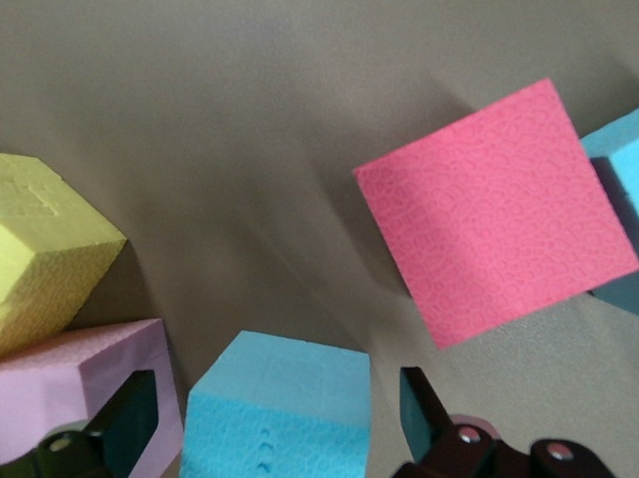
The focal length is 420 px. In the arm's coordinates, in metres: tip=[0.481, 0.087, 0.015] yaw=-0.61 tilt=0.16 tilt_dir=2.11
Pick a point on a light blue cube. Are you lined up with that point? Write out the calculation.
Light blue cube: at (617, 149)
Going straight down, the gripper lands at: (279, 373)
Error right in the picture: about 0.102 m
Error up in the picture: about 0.082 m
Picture right, in the arm's axes = (cos(yaw), sin(yaw)) = (cos(-0.61), sin(-0.61)) = (0.820, -0.573)
Picture up, in the arm's axes = (-sin(yaw), cos(yaw)) = (0.573, 0.820)
Move = error right * picture right + error up * picture up = 0.102 * (0.820, -0.573) + 0.082 * (0.573, 0.820) = (0.131, 0.009) m
New position = tip + move = (0.481, 0.087) + (0.131, 0.009) = (0.612, 0.096) m
Length of the move = sqrt(0.131^2 + 0.009^2) = 0.131 m
Lined up (within 0.02 m)? 0.131 >= 0.02, so no
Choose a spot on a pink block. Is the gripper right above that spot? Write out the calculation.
Pink block: at (58, 382)
Going straight down, the gripper lands at: (279, 373)
Error right in the picture: about -0.067 m
Error up in the picture: about 0.009 m, ignoring height (the point only appears below the landing spot because of the viewpoint)
Picture right, in the arm's axes = (cos(yaw), sin(yaw)) = (cos(-0.61), sin(-0.61)) = (0.820, -0.573)
Picture up, in the arm's axes = (-sin(yaw), cos(yaw)) = (0.573, 0.820)
Move = error right * picture right + error up * picture up = -0.067 * (0.820, -0.573) + 0.009 * (0.573, 0.820) = (-0.050, 0.046) m
New position = tip + move = (0.481, 0.087) + (-0.050, 0.046) = (0.431, 0.133) m
Length of the move = sqrt((-0.050)^2 + 0.046^2) = 0.068 m
Lined up (within 0.02 m)? 0.068 >= 0.02, so no
